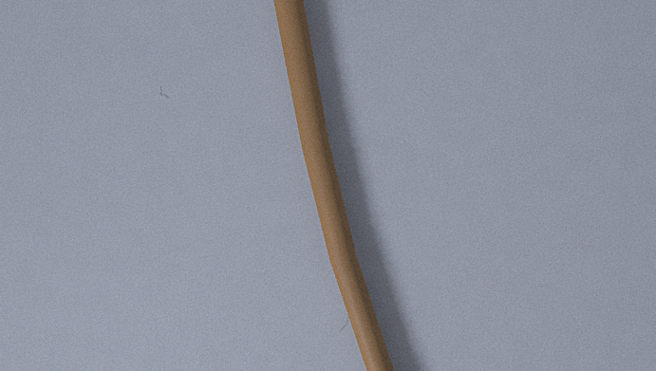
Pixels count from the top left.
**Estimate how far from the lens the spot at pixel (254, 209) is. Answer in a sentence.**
The distance from the camera to the spot at pixel (254, 209) is 15.4 cm.

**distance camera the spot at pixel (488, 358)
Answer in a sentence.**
In this image, the depth of the spot at pixel (488, 358) is roughly 16.4 cm.

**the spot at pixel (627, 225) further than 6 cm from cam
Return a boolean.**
True

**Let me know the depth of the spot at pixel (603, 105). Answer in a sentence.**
From where the picture was taken, the spot at pixel (603, 105) is about 14.9 cm away.

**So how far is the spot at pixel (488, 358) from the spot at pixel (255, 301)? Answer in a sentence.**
The Euclidean distance from the spot at pixel (488, 358) to the spot at pixel (255, 301) measures 5.7 cm.

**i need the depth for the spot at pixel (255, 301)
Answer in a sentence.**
From where the picture was taken, the spot at pixel (255, 301) is about 16.0 cm away.

